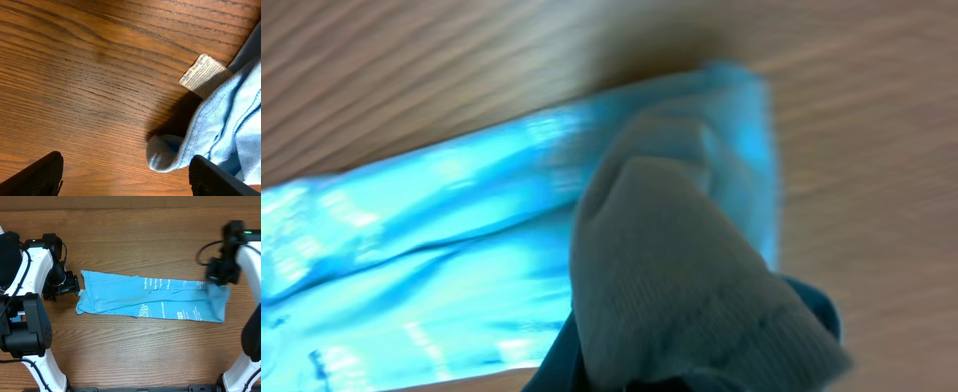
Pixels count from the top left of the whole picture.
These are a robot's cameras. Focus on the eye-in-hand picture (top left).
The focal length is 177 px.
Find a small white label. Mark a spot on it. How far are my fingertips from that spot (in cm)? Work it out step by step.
Where the fingertips would meet: pixel (125, 161), depth ≈ 9.5 cm
Small white label: pixel (202, 73), depth ≈ 12.5 cm
Ahead = object depth - fingertip depth = 12.5 - 9.5 = 3.0 cm
Right of the fingertips ≈ 5.4 cm
Down from the fingertips ≈ -5.2 cm
Total distance = √(ahead² + right² + down²) = √(3.0² + 5.4² + (-5.2)²) = 8.1 cm
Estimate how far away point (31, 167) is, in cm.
7.2
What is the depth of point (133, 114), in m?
0.149
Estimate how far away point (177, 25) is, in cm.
10.7
